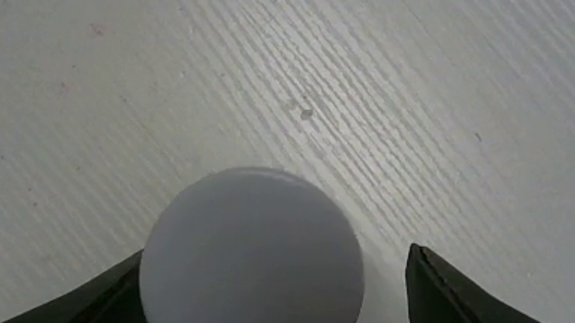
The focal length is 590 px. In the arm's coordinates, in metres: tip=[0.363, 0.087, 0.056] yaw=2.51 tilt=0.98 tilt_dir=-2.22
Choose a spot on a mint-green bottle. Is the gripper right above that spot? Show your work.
Mint-green bottle: at (254, 293)
Where the gripper would land: (287, 260)
Error right in the picture ~ -0.003 m
Error up in the picture ~ -0.003 m
Picture right, in the arm's axes = (cos(yaw), sin(yaw)) = (cos(2.51), sin(2.51)) = (-0.807, 0.590)
Picture up, in the arm's axes = (-sin(yaw), cos(yaw)) = (-0.590, -0.807)
Move = error right * picture right + error up * picture up = -0.003 * (-0.807, 0.590) + (-0.003) * (-0.590, -0.807) = (0.004, 0.001) m
New position = tip + move = (0.363, 0.087) + (0.004, 0.001) = (0.367, 0.088) m
Length of the move = sqrt(0.004**2 + 0.001**2) = 0.004 m
Lined up (within 0.02 m)? 0.004 < 0.02, so yes
